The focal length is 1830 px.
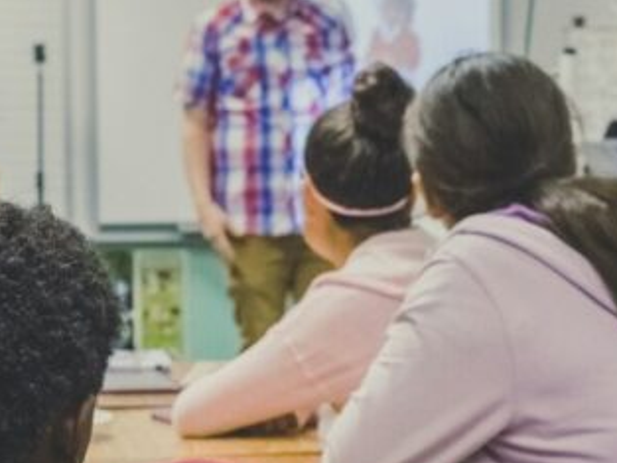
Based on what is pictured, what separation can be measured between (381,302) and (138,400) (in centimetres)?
60

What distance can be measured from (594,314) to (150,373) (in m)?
1.26

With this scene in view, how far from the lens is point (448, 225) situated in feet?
6.73

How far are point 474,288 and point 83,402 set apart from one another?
724mm

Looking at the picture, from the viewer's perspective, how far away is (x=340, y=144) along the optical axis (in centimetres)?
245

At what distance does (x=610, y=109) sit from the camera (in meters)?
5.78

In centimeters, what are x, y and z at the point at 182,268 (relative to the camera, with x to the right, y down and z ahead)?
(-39, 12, 562)

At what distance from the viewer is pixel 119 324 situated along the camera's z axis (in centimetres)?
121

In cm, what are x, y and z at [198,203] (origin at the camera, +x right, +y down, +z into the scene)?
(-29, -7, 484)

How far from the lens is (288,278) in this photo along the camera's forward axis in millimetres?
4676

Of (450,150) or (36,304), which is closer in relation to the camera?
(36,304)

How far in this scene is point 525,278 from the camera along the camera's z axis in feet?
5.99

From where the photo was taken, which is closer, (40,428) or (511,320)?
(40,428)

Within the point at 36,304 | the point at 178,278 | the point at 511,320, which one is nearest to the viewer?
the point at 36,304

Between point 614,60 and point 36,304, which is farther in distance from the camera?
point 614,60

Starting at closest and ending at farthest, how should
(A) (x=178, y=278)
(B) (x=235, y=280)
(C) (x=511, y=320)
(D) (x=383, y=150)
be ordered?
(C) (x=511, y=320) → (D) (x=383, y=150) → (B) (x=235, y=280) → (A) (x=178, y=278)

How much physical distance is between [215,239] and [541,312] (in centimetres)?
301

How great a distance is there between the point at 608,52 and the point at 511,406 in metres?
4.10

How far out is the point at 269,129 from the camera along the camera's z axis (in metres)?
4.87

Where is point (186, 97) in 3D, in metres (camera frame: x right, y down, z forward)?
(-0.33, -0.36, 4.90)

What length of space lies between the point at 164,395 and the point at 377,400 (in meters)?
1.01

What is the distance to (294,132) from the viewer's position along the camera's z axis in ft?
16.0

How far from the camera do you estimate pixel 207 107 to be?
193 inches
